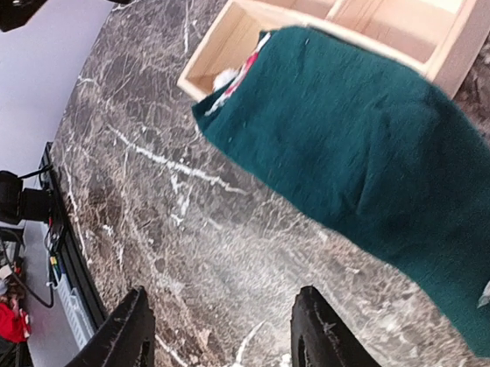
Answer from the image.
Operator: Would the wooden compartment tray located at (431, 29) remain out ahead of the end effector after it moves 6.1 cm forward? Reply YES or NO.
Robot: YES
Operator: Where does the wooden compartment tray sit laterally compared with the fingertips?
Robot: Right: 13.2 cm
